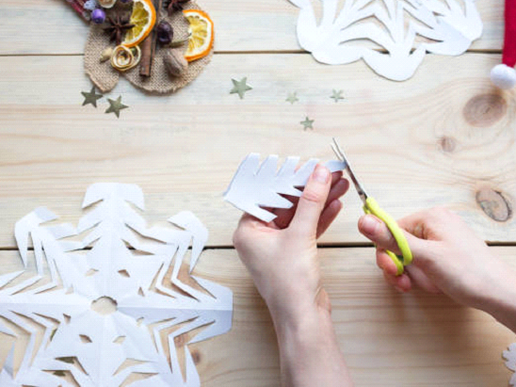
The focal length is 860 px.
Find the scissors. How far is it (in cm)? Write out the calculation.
Pixel: (378, 214)
Edges: (332, 137), (409, 264)
Size in pixels = √((409 − 332)² + (264 − 137)²) = 149 px
Physical size ≈ 12.2 cm
Depth = focal length × physical size ÷ size in pixels = 860 × 12.2 ÷ 149 = 70.4 cm
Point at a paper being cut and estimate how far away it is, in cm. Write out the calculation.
Pixel: (269, 184)
Edges: (223, 198), (344, 163)
Size in pixels = √((344 − 223)² + (198 − 163)²) = 126 px
Physical size ≈ 10.7 cm
Depth = focal length × physical size ÷ size in pixels = 860 × 10.7 ÷ 126 = 73.0 cm
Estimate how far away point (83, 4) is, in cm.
82.7
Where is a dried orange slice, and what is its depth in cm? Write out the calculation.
Pixel: (199, 34)
Edges: (198, 58), (199, 9)
Size in pixels = √((199 − 198)² + (58 − 9)²) = 49 px
Physical size ≈ 4.7 cm
Depth = focal length × physical size ÷ size in pixels = 860 × 4.7 ÷ 49 = 82.5 cm
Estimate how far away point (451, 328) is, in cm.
77.7
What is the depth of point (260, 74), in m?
0.825
